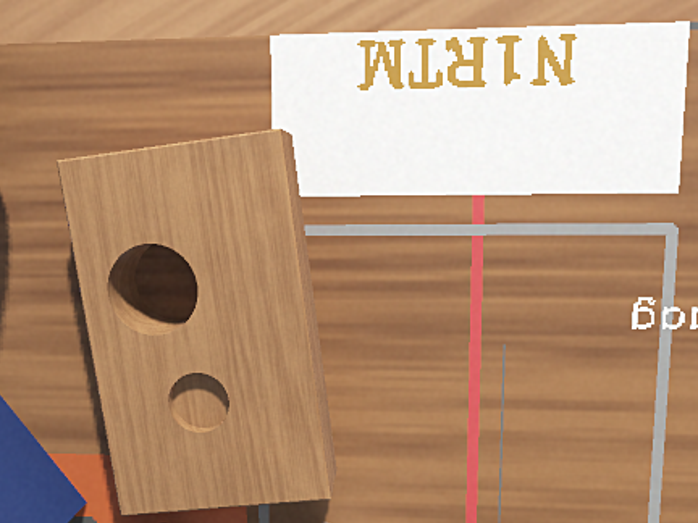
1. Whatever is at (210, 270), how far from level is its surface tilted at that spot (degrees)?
0
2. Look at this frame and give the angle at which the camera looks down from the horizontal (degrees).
83
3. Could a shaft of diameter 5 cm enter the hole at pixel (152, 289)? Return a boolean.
False
